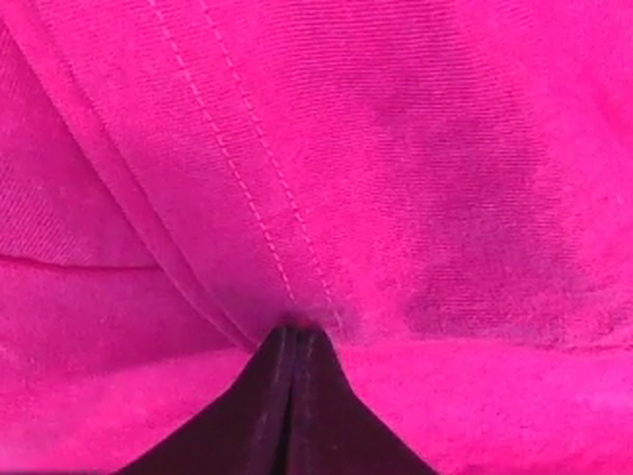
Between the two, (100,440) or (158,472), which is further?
(100,440)

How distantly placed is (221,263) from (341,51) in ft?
0.141

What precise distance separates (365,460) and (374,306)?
0.195 feet

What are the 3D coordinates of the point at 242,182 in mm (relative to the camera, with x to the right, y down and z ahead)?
(-12, -9, 126)

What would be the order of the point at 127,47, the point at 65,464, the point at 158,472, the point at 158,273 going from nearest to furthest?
the point at 158,472, the point at 127,47, the point at 158,273, the point at 65,464

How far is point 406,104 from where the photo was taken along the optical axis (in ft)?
0.396

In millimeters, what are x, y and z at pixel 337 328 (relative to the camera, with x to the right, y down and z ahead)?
(4, 17, 143)

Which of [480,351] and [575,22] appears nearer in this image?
[575,22]

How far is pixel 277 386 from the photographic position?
11.0 cm

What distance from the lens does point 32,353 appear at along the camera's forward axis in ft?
0.464

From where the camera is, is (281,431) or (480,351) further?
(480,351)

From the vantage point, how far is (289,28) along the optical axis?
11.4 centimetres

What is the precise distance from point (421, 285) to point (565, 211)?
0.094 ft

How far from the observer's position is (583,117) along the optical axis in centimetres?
12.6

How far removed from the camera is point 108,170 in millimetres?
124

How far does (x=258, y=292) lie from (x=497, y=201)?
0.148 feet

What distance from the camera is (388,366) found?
0.159 meters

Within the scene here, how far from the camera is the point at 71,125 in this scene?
4.71 inches

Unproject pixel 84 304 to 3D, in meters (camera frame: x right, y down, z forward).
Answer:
(-0.042, 0.012, 0.140)

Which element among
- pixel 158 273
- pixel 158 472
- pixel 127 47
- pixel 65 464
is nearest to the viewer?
pixel 158 472

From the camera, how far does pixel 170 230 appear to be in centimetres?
13.1

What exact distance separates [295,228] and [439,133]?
0.096 ft
